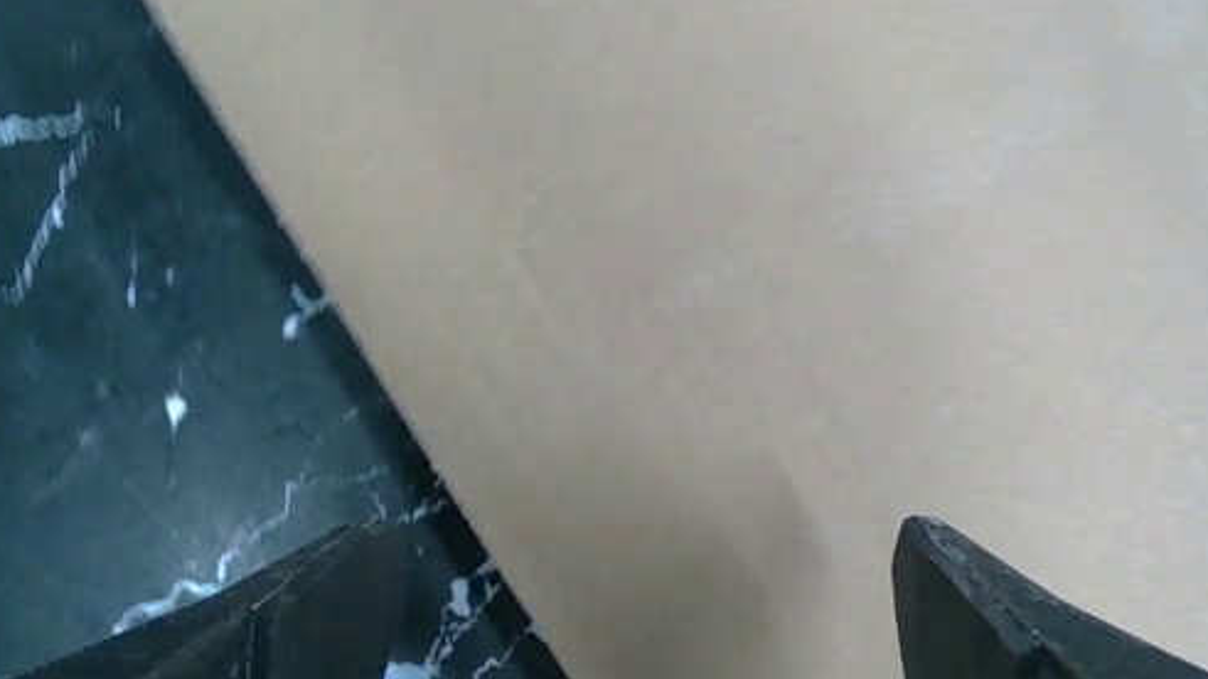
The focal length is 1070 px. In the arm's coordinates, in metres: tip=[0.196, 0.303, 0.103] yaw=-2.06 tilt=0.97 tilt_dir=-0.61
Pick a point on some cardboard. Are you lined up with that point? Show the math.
Cardboard: pixel (987, 170)
Spot straight below the gripper: (617, 537)
Error right in the image ≈ 0.066 m
Error up in the image ≈ 0.065 m
Image right, in the arm's axes = (cos(yaw), sin(yaw)) = (cos(-2.06), sin(-2.06)) = (-0.470, -0.883)
Image up, in the arm's axes = (-sin(yaw), cos(yaw)) = (0.883, -0.470)
Move = error right × image right + error up × image up = 0.066 × (-0.470, -0.883) + 0.065 × (0.883, -0.470) = (0.026, -0.089) m
New position = tip + move = (0.196, 0.303) + (0.026, -0.089) = (0.222, 0.214) m
Distance to move = √(0.026² + (-0.089)²) = 0.093 m
Lined up (within 0.02 m)? 0.093 ≥ 0.02, so no
